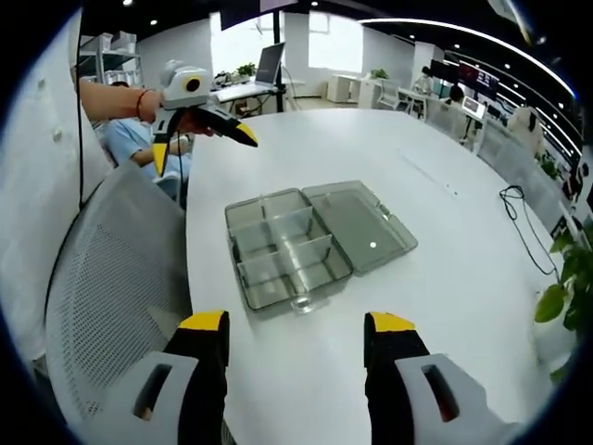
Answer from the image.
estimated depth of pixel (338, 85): 3.65 metres
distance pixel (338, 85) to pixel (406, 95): 1.81 metres
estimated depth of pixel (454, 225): 0.31 metres
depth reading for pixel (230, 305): 0.22 metres
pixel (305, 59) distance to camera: 3.50 metres
